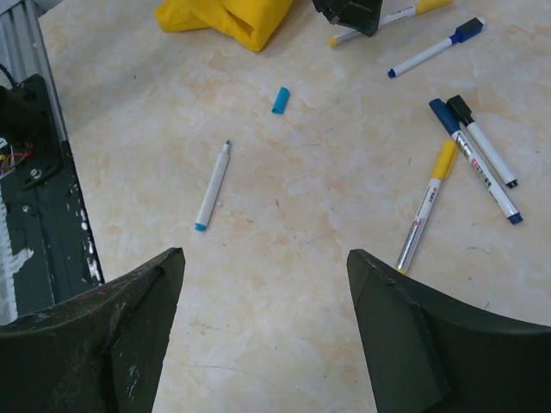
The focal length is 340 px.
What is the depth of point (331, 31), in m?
0.411
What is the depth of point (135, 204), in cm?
41.4
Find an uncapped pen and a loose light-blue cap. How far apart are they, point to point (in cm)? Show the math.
Uncapped pen: at (213, 184), depth ≈ 38.1 cm
Loose light-blue cap: at (281, 101), depth ≈ 39.1 cm
Gap in the image plane ≈ 12.4 cm
Depth gap = 39.1 − 38.1 = 1.0 cm
Distance = √(gap in the image plane² + depth gap²) = √(12.4² + 1.0²) = 12.4 cm
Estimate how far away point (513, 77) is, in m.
0.333
